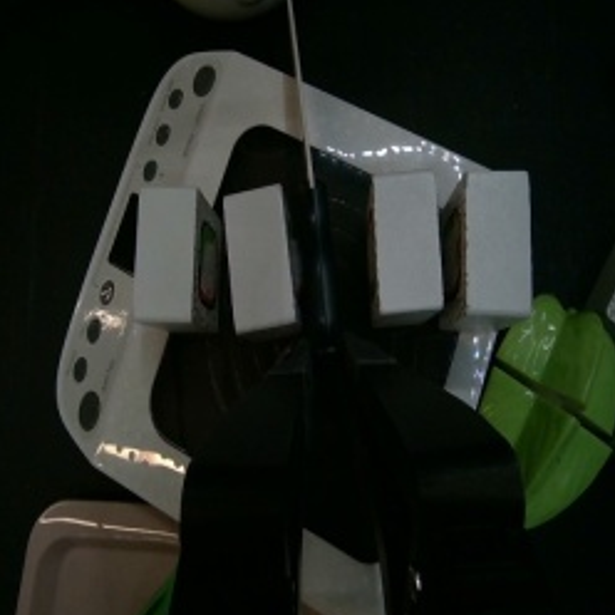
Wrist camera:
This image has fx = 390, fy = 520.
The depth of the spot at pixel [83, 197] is 20.4 cm.
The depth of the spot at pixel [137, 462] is 16.9 cm.
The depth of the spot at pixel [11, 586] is 18.4 cm.
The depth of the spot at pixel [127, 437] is 17.1 cm.
